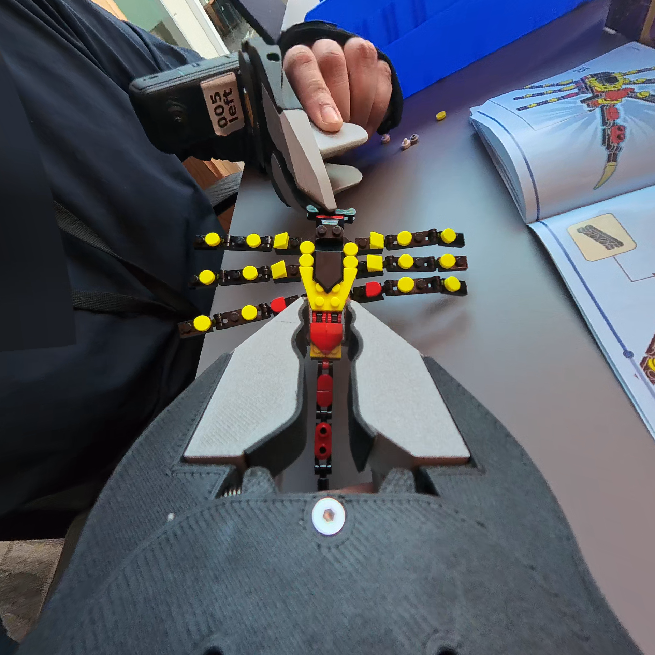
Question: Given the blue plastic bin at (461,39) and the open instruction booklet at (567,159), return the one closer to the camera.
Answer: The open instruction booklet.

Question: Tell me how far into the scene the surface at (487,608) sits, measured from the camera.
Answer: ~4 cm.

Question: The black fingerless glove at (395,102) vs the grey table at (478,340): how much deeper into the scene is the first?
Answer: ~7 cm.

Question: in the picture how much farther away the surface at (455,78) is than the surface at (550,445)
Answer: ~16 cm.

